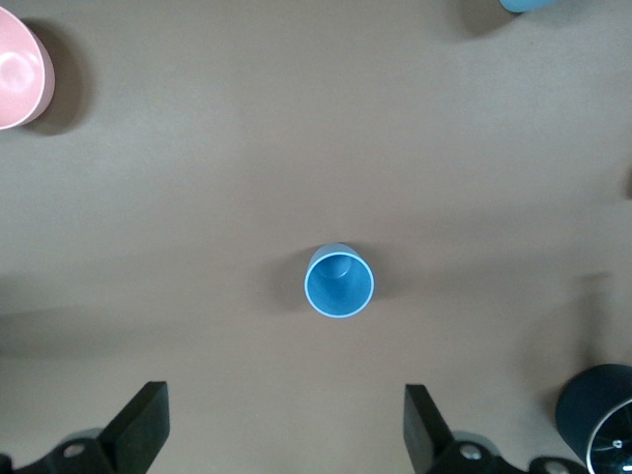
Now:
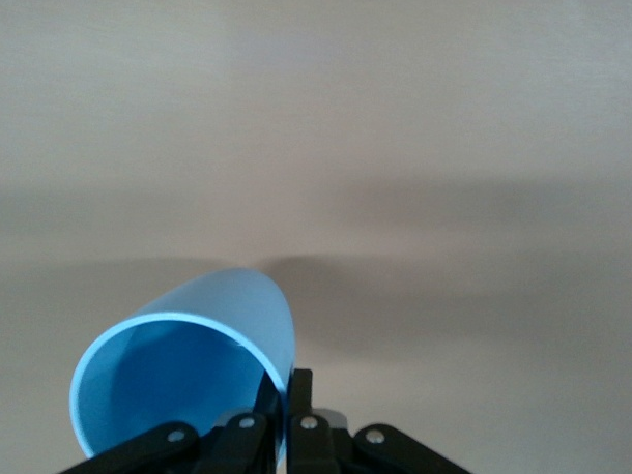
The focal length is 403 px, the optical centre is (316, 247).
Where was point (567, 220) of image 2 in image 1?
[418, 207]
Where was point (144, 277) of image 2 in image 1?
[211, 264]
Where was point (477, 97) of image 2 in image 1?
[361, 155]
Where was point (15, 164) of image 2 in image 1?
[145, 214]
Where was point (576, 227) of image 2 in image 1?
[423, 209]
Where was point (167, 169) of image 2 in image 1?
[219, 207]
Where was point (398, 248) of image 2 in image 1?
[337, 232]
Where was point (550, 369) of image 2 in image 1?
[431, 288]
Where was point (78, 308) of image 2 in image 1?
[177, 285]
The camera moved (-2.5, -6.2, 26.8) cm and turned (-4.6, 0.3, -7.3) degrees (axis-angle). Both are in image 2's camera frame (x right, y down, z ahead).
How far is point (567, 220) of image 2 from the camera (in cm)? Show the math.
Match in image 1: (418, 207)
Lens distortion: small
Without the rotation = (418, 207) rotated by (4.6, -0.3, 7.3) degrees = (423, 188)
Parallax in x = 423 - 567 = -144 px
Pixels from centre = 423 - 316 = 107 px
Depth = (focal length * move right - pixels from centre * move ahead) / parallax = (403 * (-2.5) - 107 * 26.8) / (-144) = (-1007.5 - 2867.6) / (-144) = -3875.1 / (-144) = 26.9 cm
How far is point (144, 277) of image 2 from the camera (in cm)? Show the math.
Match in image 1: (211, 264)
Lens distortion: small
Without the rotation = (211, 264) rotated by (4.6, -0.3, 7.3) degrees = (209, 218)
Parallax in x = 209 - 144 = 65 px
Pixels from centre = 209 - 316 = -107 px
Depth = (focal length * move right - pixels from centre * move ahead) / parallax = (403 * (-2.5) - (-107) * 26.8) / 65 = (-1007.5 - (-2867.6)) / 65 = 1860.1 / 65 = 28.6 cm
